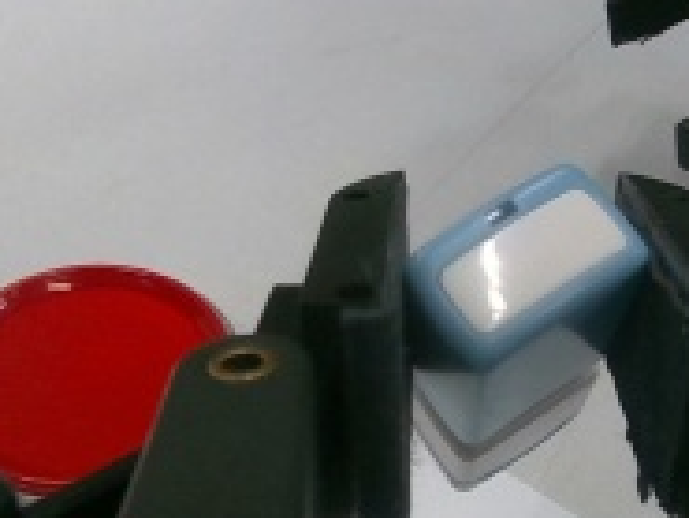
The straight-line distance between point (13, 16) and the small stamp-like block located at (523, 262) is 331 millimetres.
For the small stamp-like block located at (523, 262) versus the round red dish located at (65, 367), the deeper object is the round red dish.
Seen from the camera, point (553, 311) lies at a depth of 91 millimetres.
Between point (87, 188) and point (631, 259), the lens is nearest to point (631, 259).
